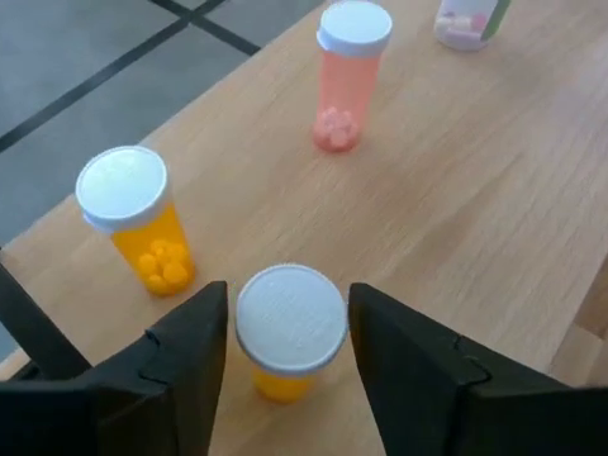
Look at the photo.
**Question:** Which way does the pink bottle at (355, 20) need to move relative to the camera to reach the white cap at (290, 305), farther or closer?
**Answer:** Closer.

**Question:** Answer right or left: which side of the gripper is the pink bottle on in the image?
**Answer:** Right.

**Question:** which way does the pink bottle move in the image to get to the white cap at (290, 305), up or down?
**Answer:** Down.

